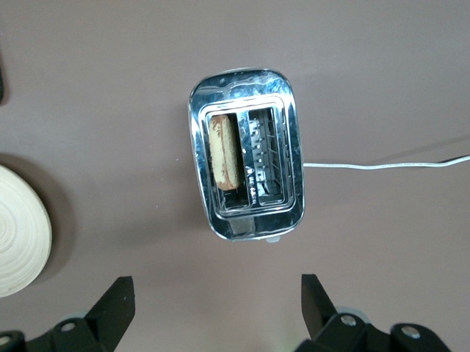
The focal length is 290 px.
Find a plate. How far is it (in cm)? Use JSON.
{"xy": [22, 231], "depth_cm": 59.0}
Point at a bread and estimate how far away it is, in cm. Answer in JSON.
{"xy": [224, 153], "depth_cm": 40.9}
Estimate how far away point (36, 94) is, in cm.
55.5
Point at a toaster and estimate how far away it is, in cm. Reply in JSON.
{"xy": [247, 154], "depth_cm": 40.7}
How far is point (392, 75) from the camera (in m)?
0.557
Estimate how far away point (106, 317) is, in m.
0.118
